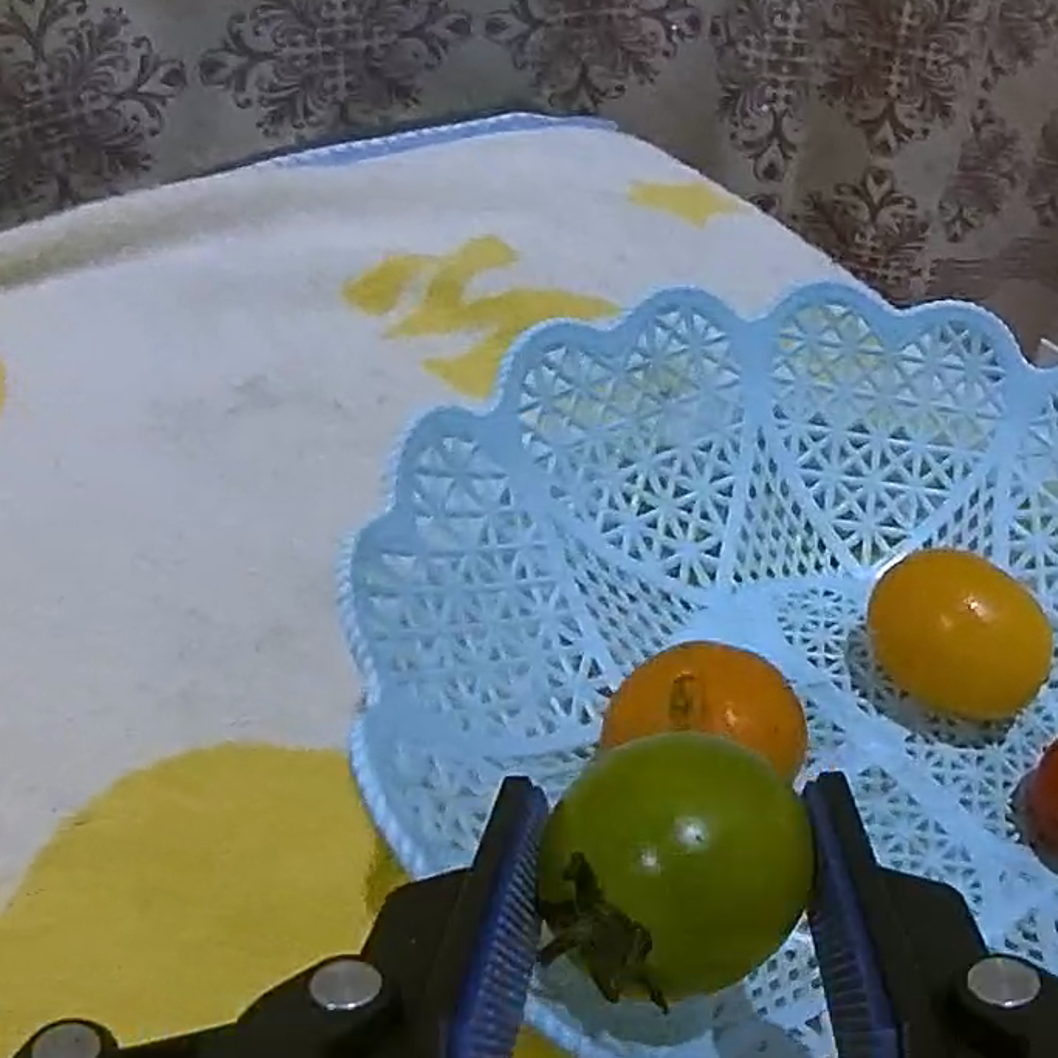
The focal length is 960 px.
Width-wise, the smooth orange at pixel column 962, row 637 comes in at four centimetres.
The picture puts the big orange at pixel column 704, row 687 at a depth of eighteen centimetres.
